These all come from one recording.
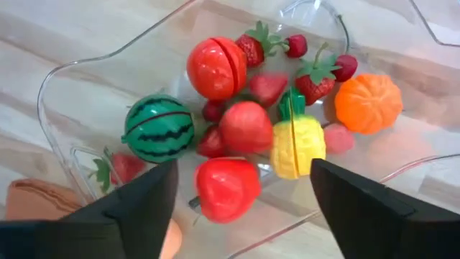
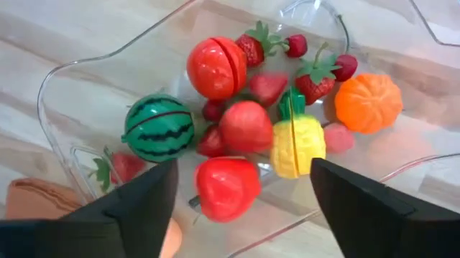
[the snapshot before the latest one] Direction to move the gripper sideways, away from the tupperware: right.
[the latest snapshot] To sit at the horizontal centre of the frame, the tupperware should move right.
